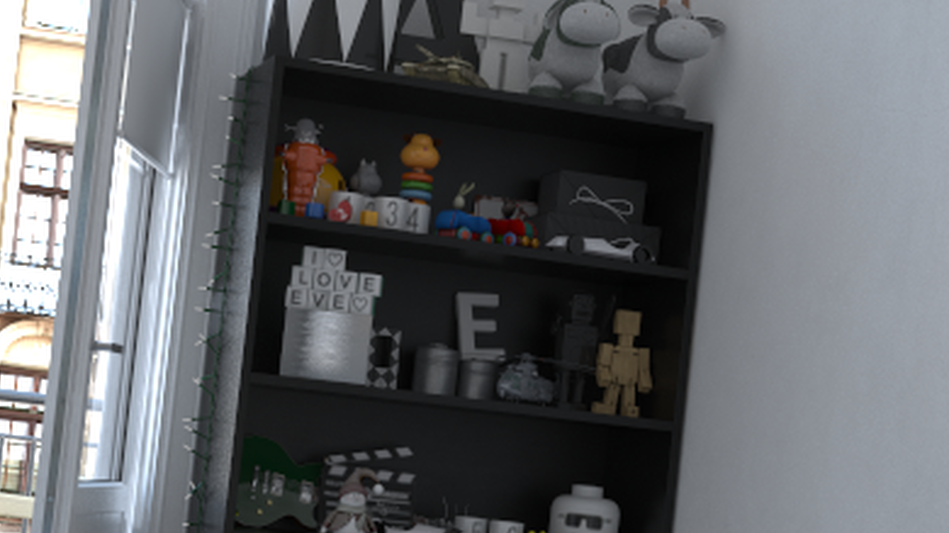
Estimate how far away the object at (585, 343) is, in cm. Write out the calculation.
Edge pixels: (589, 293), (562, 405)
True span ≈ 23.9 cm
Span in the image = √((589 - 562)² + (405 - 293)²) = 115 px
Focal length ≈ 2160 px
Depth = focal length · true span / span in the image = 2160 · 23.9 / 115 = 448.9 cm
